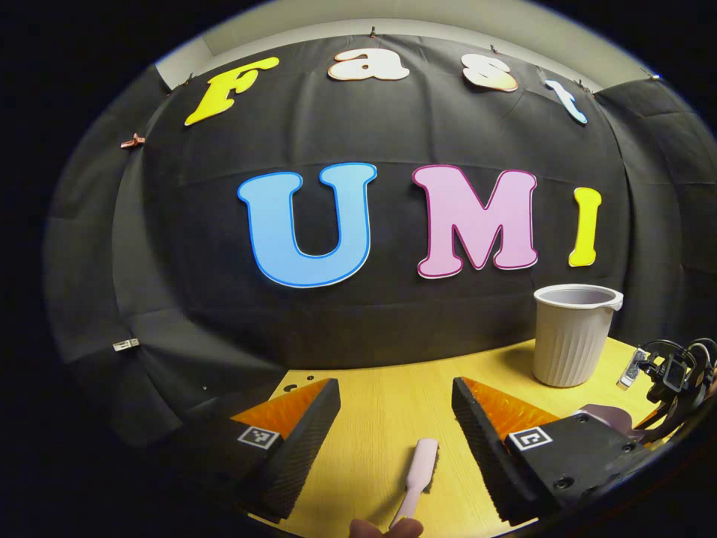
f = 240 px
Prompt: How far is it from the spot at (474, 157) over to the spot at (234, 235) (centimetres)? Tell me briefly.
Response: The spot at (474, 157) and the spot at (234, 235) sit about 56.9 centimetres from each other.

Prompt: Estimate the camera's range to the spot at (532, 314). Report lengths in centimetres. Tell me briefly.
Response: The estimated depth of the spot at (532, 314) from the camera is 53.7 centimetres.

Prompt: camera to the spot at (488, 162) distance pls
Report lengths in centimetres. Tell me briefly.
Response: The spot at (488, 162) is at a depth of 43.8 centimetres.

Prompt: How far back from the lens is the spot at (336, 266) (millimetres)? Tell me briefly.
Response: Looking through the camera, the spot at (336, 266) is about 490 millimetres away.

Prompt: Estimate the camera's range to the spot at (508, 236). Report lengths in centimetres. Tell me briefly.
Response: Measured from the camera, the spot at (508, 236) is 48.0 centimetres away.

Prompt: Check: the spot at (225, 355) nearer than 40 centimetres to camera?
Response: no

